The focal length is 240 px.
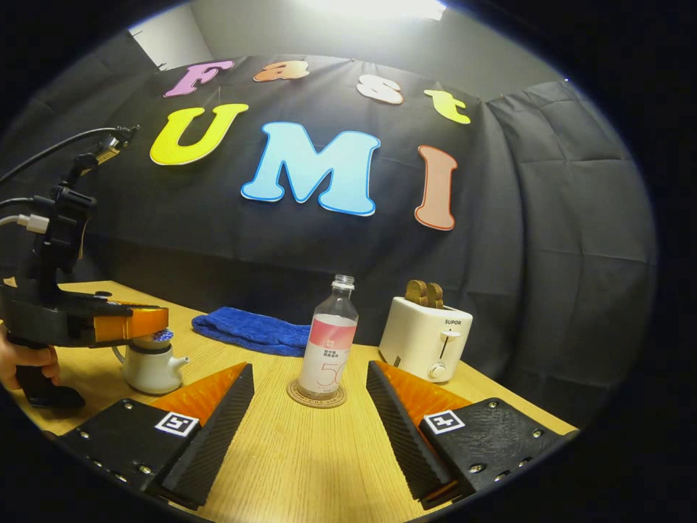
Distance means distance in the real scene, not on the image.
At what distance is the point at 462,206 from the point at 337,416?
0.669m

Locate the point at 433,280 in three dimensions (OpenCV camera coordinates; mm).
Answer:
(231, 56, 592)

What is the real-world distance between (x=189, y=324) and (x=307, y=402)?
321mm

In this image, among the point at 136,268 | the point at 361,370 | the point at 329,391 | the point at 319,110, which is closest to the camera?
the point at 329,391

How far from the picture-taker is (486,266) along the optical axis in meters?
0.614

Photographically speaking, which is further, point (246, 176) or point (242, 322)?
point (246, 176)

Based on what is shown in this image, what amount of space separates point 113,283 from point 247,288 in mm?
481

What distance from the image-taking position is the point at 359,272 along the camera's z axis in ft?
1.799

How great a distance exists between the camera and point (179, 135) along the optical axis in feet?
1.512

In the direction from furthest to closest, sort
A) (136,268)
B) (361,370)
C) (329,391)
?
(136,268) > (361,370) > (329,391)

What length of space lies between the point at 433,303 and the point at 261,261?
382mm

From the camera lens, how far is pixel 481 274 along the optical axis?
610 millimetres

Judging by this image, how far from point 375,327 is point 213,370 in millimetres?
397

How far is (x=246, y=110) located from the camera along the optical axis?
0.516 metres

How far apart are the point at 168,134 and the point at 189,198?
12.41 inches

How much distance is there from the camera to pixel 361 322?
551 millimetres

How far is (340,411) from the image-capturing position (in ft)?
0.776

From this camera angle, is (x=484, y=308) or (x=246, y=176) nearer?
(x=246, y=176)

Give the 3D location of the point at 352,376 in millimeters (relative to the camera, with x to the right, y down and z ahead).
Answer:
(14, 222, 353)

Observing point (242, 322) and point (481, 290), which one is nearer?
point (242, 322)

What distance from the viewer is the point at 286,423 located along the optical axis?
0.188m

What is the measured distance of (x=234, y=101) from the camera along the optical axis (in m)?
0.512

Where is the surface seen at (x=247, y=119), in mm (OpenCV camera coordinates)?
(-273, -484, 513)
